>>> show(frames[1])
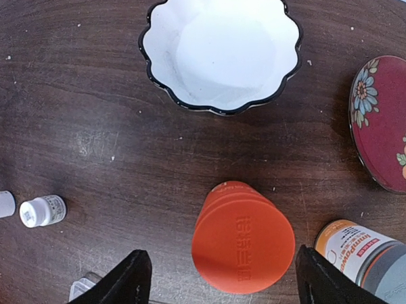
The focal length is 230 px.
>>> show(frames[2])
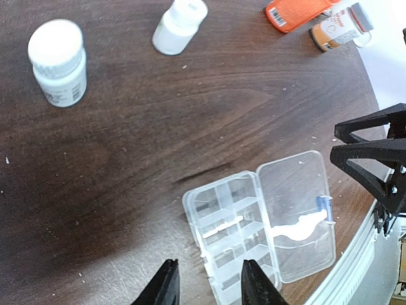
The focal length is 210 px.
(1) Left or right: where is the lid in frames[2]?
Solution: Left
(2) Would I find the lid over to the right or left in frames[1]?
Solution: Right
